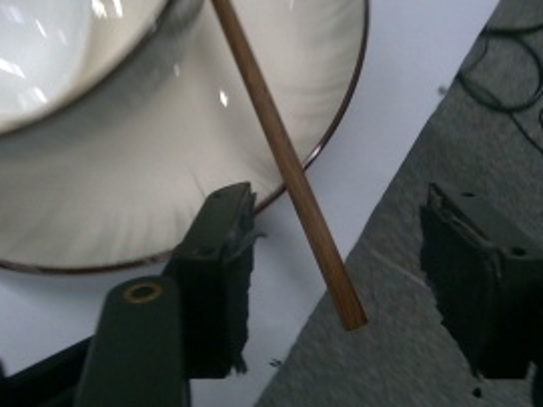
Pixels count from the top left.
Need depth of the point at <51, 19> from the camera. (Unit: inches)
5.5 in
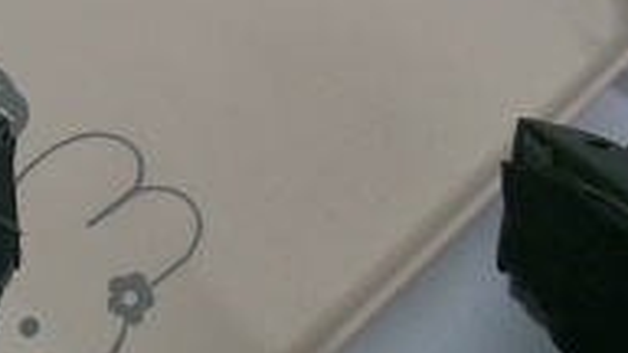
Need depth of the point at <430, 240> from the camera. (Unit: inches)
7.3 in
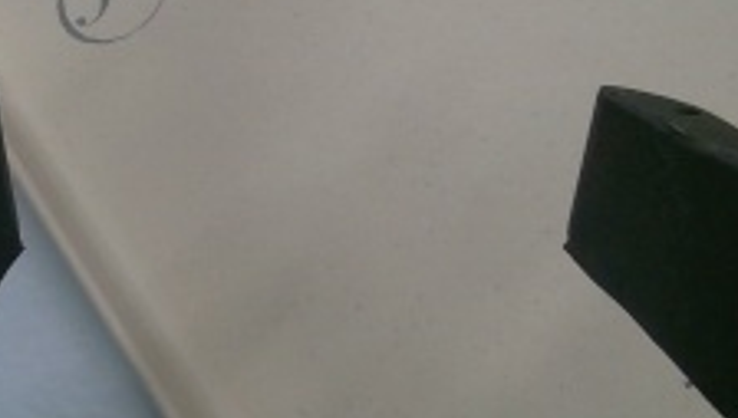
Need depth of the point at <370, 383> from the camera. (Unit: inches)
6.1 in
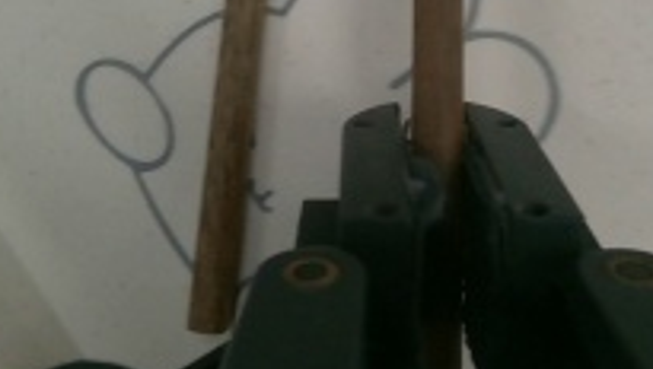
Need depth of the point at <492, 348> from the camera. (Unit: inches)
3.1 in
